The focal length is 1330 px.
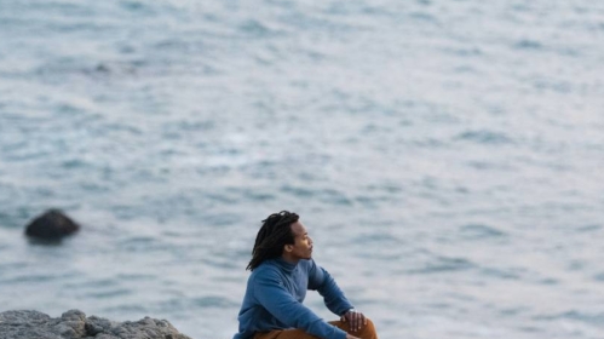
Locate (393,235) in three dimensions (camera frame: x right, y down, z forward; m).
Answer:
(1.67, 1.20, 24.29)

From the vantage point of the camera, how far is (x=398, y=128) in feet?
99.7

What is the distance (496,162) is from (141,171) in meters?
7.42

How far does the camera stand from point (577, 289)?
21867mm

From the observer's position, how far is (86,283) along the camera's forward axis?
21792 millimetres

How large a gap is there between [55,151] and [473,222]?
933 cm

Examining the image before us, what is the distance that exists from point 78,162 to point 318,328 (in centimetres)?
2024

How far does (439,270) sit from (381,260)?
1.05 metres

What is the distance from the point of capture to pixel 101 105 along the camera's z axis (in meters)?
32.2

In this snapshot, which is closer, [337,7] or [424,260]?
[424,260]

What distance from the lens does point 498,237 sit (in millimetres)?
24178

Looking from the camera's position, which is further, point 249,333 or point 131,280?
point 131,280

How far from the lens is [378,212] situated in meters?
25.3

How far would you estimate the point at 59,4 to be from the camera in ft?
144

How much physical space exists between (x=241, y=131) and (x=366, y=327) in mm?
21705

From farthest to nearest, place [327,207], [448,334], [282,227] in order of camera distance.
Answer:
[327,207] → [448,334] → [282,227]

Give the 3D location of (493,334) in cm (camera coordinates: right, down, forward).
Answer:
(286, 248, 2005)

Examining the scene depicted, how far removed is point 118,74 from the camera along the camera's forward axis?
115 feet

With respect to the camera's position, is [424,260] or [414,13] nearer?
[424,260]

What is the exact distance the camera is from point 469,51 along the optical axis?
37.4m

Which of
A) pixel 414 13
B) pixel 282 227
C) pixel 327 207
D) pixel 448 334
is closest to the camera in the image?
pixel 282 227

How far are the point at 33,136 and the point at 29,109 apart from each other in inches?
92.4

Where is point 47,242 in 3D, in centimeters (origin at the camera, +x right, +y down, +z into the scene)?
(-456, 131, 2365)
